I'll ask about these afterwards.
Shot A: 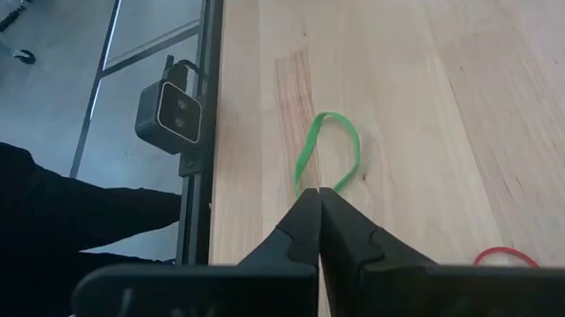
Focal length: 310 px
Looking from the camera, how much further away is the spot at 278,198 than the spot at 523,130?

The spot at 278,198 is 0.2 ft farther back.

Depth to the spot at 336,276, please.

Roughly 0.3 ft from the viewpoint.

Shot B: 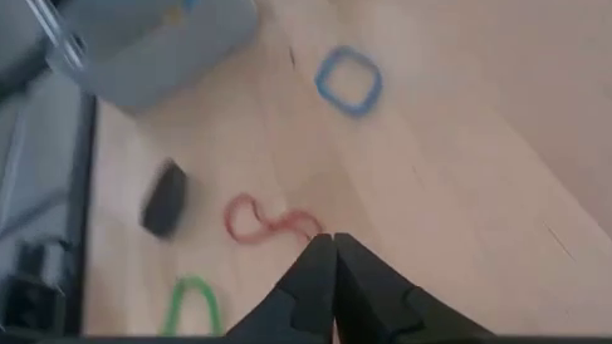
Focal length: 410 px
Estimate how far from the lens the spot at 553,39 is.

Roughly 0.8 ft.

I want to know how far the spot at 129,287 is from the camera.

The spot at 129,287 sits about 1.0 ft away.

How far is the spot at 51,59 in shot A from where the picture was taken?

The camera is 8.8 ft from the spot at 51,59 in shot A.

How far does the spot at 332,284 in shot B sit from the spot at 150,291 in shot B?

~0.8 ft

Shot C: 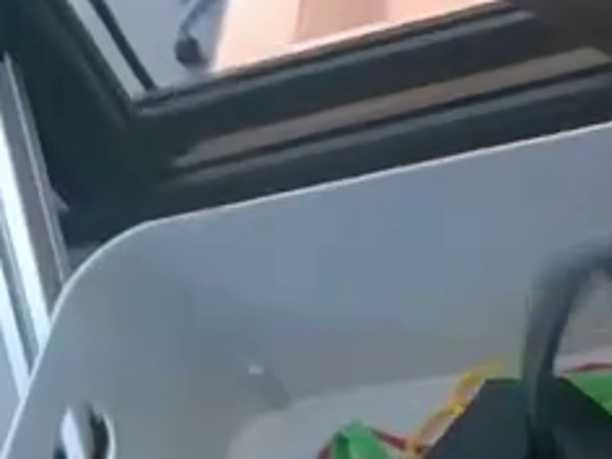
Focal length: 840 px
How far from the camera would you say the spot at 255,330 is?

I'd estimate 0.8 ft.

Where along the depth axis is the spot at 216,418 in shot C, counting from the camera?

0.8 ft, roughly.

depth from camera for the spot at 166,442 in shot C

The depth is 0.8 ft.

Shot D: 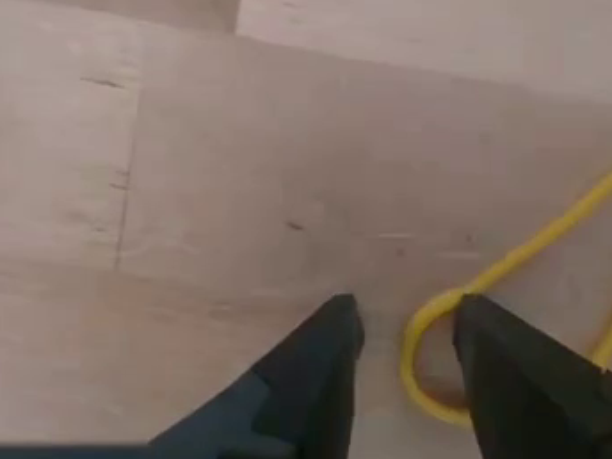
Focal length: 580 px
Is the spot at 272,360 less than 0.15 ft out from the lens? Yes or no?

no

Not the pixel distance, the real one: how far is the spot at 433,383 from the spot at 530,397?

approx 0.1 ft

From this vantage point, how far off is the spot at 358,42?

Around 0.3 ft.

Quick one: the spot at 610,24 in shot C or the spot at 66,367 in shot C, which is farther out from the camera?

The spot at 610,24 in shot C is more distant.

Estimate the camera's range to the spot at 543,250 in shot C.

Looks like 0.7 ft.

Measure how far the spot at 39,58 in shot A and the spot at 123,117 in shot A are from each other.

Roughly 5.6 ft.

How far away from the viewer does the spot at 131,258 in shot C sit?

About 0.7 ft from the camera.

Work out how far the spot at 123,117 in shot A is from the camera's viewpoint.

Looks like 6.1 ft.

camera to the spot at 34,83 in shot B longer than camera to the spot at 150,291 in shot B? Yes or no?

yes

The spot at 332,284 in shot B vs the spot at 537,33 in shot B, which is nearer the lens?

The spot at 332,284 in shot B is the nearer one.

